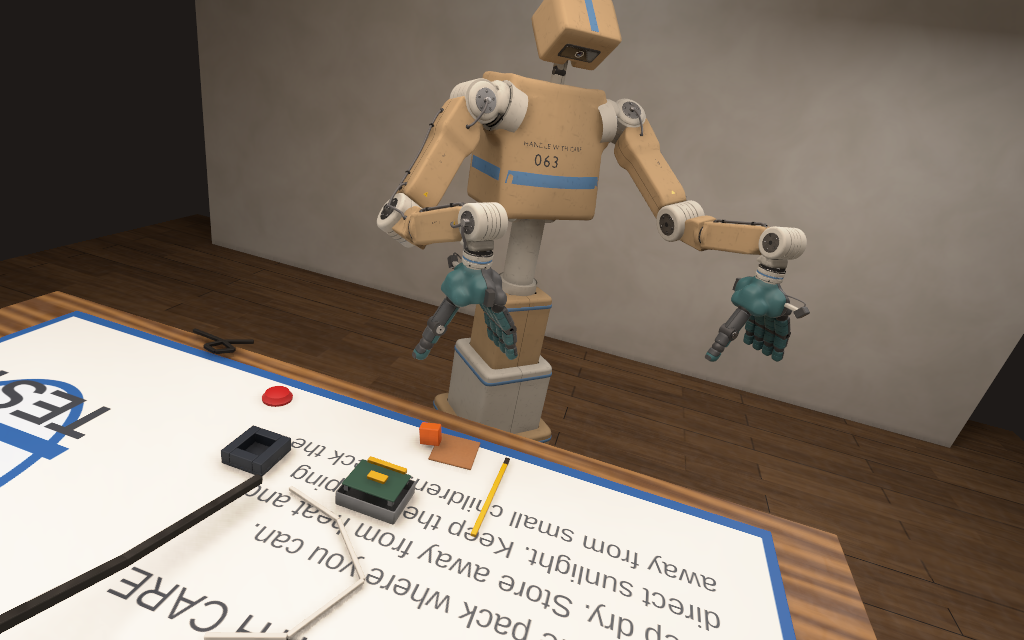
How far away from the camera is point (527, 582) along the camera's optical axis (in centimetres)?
90.1

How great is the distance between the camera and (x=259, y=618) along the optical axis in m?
0.770

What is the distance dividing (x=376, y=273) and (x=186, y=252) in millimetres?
1410

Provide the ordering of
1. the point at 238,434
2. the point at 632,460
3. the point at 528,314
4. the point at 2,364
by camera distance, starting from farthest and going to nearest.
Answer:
the point at 632,460, the point at 528,314, the point at 2,364, the point at 238,434

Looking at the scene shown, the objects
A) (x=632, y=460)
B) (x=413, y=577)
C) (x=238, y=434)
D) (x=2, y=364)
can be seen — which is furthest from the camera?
(x=632, y=460)

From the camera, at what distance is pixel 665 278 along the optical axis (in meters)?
3.270

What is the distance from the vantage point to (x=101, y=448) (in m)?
1.008

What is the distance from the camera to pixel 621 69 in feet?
9.557

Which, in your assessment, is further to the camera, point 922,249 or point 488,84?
point 922,249

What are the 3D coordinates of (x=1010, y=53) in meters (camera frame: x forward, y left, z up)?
(2.463, -2.307, 1.233)

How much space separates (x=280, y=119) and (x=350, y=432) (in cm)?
311.2

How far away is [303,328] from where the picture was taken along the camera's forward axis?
124.67 inches

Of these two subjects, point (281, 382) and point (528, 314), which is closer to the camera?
point (281, 382)

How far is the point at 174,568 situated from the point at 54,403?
21.58 inches

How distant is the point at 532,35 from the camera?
9.739 feet

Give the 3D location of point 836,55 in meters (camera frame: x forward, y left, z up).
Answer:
(2.638, -1.609, 1.311)

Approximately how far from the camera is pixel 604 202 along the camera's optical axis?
3.199m

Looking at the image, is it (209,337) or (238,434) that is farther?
(209,337)

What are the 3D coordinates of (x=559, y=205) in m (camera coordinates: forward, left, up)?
(1.486, -0.133, 0.320)

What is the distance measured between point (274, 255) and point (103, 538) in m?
3.441

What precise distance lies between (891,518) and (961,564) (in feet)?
0.933

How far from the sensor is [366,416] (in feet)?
4.033

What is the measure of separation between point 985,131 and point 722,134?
1203 millimetres
